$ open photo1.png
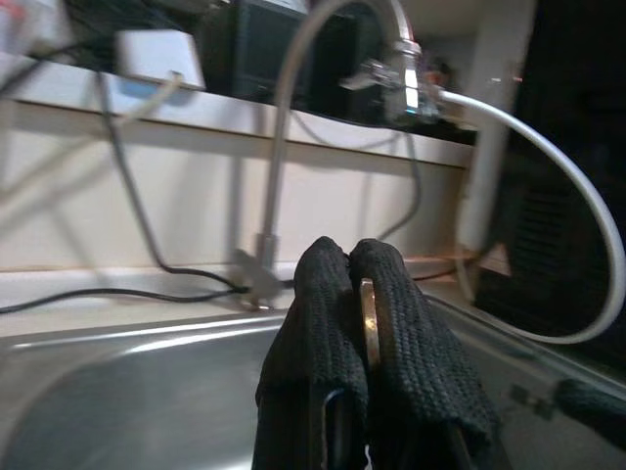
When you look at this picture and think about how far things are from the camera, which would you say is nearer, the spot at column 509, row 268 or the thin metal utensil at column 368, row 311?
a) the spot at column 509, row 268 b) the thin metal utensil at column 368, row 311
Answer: b) the thin metal utensil at column 368, row 311
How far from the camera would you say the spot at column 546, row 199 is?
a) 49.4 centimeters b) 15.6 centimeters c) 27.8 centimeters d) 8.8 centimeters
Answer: a) 49.4 centimeters
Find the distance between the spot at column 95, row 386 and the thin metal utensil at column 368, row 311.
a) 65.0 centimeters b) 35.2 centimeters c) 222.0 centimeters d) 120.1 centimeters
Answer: b) 35.2 centimeters
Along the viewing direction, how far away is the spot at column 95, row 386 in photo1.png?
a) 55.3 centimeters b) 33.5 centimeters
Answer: b) 33.5 centimeters
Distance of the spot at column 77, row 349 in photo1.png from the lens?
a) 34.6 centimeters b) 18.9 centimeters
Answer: a) 34.6 centimeters
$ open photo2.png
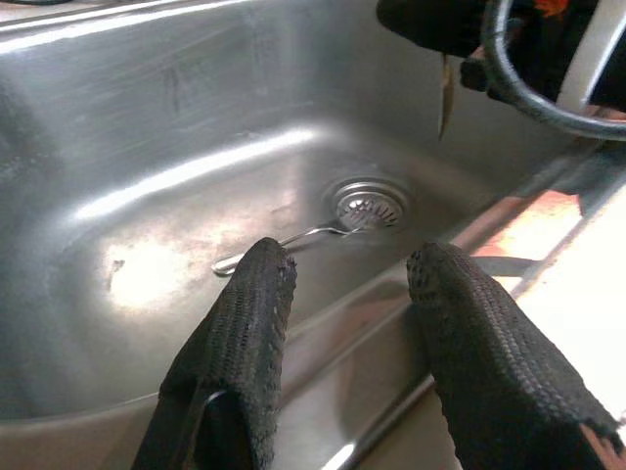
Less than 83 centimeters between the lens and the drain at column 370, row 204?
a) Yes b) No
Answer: a) Yes
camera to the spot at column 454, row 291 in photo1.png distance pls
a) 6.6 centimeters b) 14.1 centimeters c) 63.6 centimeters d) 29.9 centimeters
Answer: c) 63.6 centimeters
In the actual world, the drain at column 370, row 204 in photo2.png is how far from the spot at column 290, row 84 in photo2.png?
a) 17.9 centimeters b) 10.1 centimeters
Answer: a) 17.9 centimeters
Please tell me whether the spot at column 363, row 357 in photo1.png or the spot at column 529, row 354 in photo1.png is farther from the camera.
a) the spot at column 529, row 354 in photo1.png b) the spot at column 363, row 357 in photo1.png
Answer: a) the spot at column 529, row 354 in photo1.png
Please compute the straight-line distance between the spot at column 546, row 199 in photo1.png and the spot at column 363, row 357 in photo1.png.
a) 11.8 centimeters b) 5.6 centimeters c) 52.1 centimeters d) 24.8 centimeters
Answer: c) 52.1 centimeters
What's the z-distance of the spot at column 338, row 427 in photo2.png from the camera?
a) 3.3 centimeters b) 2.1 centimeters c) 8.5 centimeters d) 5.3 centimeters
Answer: c) 8.5 centimeters
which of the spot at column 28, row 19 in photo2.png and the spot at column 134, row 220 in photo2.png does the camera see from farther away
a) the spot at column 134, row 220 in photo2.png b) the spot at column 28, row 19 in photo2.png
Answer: a) the spot at column 134, row 220 in photo2.png
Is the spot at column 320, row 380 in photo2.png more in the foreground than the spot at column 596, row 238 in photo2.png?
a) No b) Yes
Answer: b) Yes
